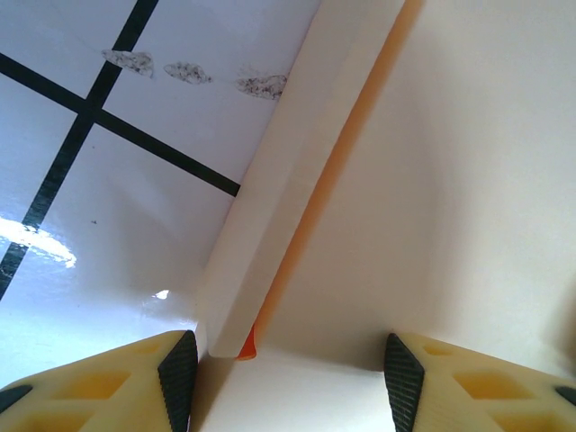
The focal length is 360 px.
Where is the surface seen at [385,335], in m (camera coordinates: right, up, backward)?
(0.031, -0.036, -0.110)

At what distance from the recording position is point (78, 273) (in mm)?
99

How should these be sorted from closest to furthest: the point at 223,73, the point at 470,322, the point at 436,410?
1. the point at 436,410
2. the point at 223,73
3. the point at 470,322

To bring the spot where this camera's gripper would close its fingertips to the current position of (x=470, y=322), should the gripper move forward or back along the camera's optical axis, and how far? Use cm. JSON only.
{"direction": "forward", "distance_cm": 3.1}

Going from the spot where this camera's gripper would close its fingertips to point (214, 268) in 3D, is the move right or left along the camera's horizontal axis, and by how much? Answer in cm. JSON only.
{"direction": "left", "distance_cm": 2.2}

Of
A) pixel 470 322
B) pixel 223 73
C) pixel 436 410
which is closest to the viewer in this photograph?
pixel 436 410

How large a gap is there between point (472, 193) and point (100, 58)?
0.367 ft

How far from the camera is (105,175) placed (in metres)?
0.093

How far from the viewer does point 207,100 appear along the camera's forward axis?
96 millimetres

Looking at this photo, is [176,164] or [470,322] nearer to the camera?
[176,164]

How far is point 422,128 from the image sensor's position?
0.326ft

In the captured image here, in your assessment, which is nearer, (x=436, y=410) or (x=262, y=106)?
(x=436, y=410)

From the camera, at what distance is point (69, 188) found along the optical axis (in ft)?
0.300

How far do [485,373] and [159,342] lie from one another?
70mm

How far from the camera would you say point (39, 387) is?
0.064 m

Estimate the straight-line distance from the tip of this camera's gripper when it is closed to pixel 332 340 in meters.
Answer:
0.016

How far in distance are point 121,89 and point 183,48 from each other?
0.019 metres

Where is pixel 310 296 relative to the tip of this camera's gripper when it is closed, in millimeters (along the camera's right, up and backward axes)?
(5, 13, -3)

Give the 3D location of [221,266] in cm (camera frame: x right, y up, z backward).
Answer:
(-1.8, -1.4, -10.0)

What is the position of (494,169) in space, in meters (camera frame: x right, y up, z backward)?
(0.067, 0.016, -0.114)

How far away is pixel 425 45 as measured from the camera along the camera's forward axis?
0.094 meters

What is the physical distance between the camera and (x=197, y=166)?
10.1 cm

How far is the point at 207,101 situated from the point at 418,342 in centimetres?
8.1

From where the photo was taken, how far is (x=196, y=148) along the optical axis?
3.90 inches

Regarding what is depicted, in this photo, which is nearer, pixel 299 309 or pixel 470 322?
pixel 299 309

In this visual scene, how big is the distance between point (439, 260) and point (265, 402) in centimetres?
6.9

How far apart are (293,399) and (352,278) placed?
0.041 m
